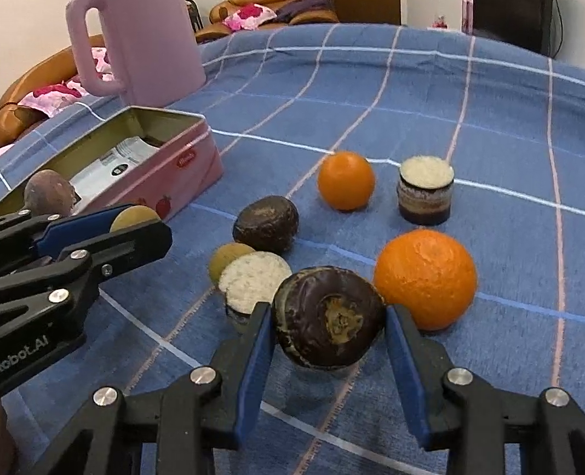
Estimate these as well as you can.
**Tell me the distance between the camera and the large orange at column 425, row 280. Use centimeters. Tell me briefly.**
About 12.5 cm from the camera.

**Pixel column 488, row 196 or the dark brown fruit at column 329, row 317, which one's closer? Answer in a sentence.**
The dark brown fruit at column 329, row 317 sits closer.

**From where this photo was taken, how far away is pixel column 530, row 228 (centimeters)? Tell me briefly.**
17.0 cm from the camera.

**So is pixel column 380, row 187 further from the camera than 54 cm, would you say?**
No

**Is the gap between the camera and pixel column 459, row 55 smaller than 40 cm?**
Yes

